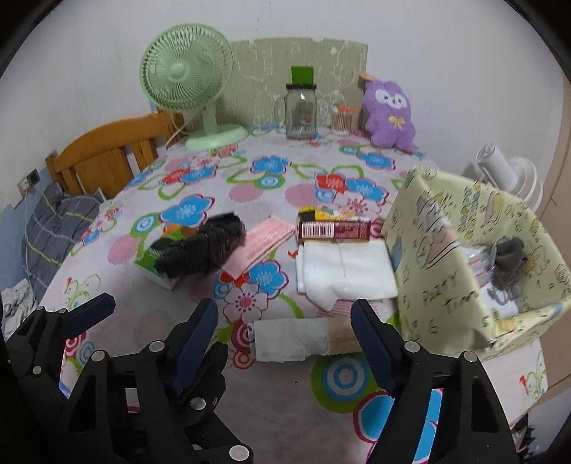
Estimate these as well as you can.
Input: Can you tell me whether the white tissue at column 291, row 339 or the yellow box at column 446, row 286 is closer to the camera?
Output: yellow box
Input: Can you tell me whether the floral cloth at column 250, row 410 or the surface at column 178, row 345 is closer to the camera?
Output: surface at column 178, row 345
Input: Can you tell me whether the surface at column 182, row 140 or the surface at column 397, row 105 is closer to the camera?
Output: surface at column 397, row 105
